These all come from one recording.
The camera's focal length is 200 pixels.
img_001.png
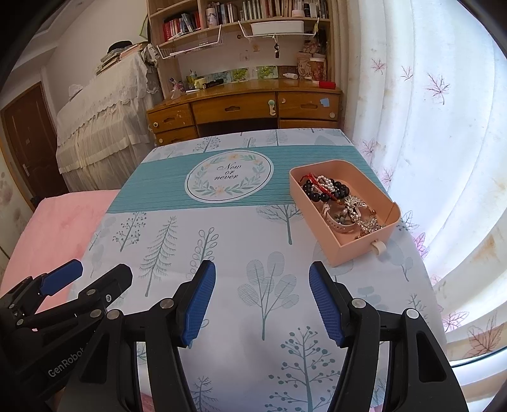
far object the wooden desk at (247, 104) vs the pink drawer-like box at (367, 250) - The wooden desk.
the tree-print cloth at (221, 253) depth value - 285 millimetres.
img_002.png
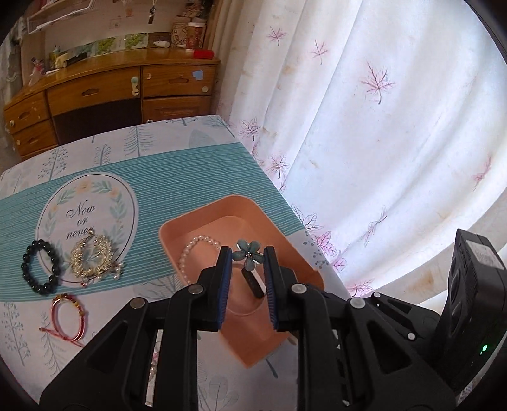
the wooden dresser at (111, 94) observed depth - 609 millimetres.
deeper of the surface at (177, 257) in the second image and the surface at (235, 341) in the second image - The surface at (177, 257) in the second image.
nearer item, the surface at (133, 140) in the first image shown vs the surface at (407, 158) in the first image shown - The surface at (407, 158) in the first image shown.
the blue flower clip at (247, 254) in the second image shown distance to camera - 129 millimetres.
